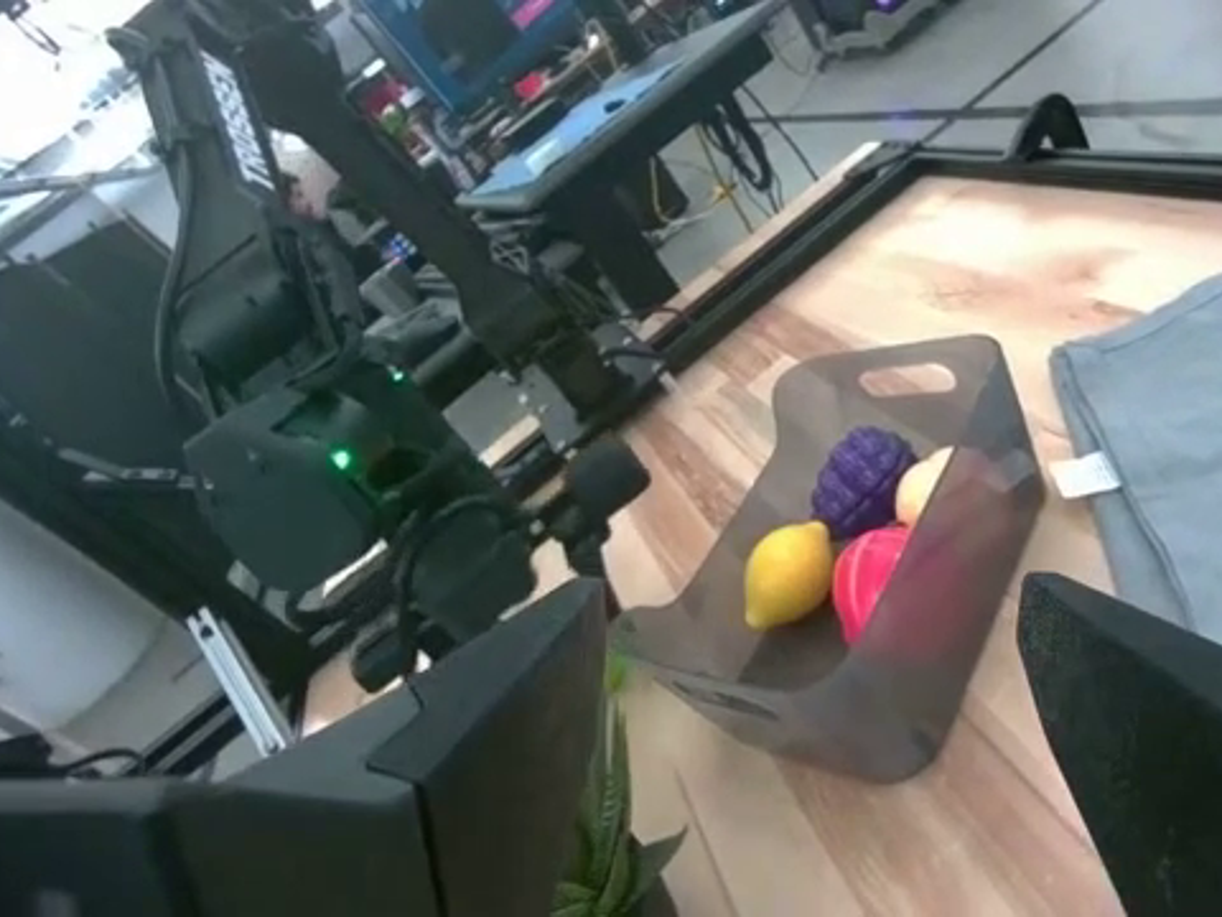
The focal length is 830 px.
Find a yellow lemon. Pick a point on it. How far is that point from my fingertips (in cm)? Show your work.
Where the fingertips would meet: pixel (816, 602), depth ≈ 10.9 cm
Yellow lemon: pixel (787, 569), depth ≈ 40.9 cm
Ahead = object depth − fingertip depth = 40.9 − 10.9 = 30.0 cm
Right of the fingertips ≈ 1.5 cm
Down from the fingertips ≈ 3.5 cm
Distance = √(ahead² + right² + down²) = √(30.0² + 1.5² + 3.5²) = 30.2 cm
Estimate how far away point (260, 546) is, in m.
0.33
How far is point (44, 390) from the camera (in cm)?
350.8
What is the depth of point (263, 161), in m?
0.40
